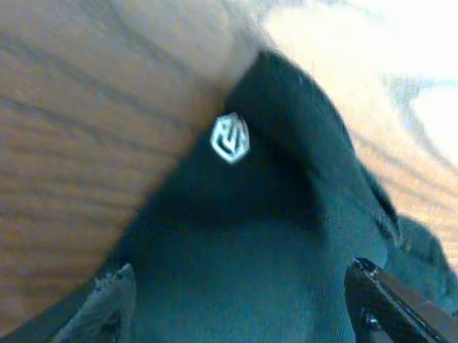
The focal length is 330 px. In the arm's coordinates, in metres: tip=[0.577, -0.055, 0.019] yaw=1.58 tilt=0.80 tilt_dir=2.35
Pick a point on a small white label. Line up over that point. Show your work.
Small white label: at (230, 136)
Going straight down, the gripper lands at: (202, 262)
Gap right in the image: about 0.010 m
Gap up in the image: about 0.043 m
Image right, in the arm's axes = (cos(yaw), sin(yaw)) = (cos(1.58), sin(1.58)) = (-0.009, 1.000)
Image up, in the arm's axes = (-sin(yaw), cos(yaw)) = (-1.000, -0.009)
Move = gap right * image right + gap up * image up = 0.010 * (-0.009, 1.000) + 0.043 * (-1.000, -0.009) = (-0.043, 0.010) m
Target = tip + move = (0.577, -0.055) + (-0.043, 0.010) = (0.534, -0.045) m
Distance to move = sqrt((-0.043)^2 + 0.010^2) = 0.044 m
Already lined up (within 0.02 m)? 0.044 >= 0.02, so no
